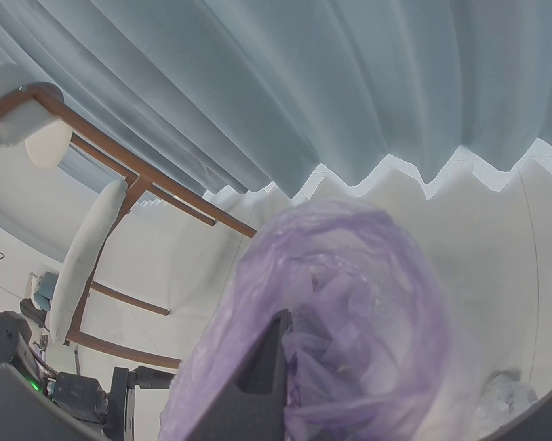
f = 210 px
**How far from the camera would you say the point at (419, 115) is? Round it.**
Maybe 26 centimetres.

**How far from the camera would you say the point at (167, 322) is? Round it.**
Maybe 79 centimetres.

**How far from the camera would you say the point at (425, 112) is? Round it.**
Maybe 24 centimetres.

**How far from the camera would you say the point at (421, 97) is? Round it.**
Maybe 23 centimetres.

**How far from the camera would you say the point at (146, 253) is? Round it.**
Maybe 119 centimetres.

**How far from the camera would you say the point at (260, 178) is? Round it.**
Maybe 72 centimetres.

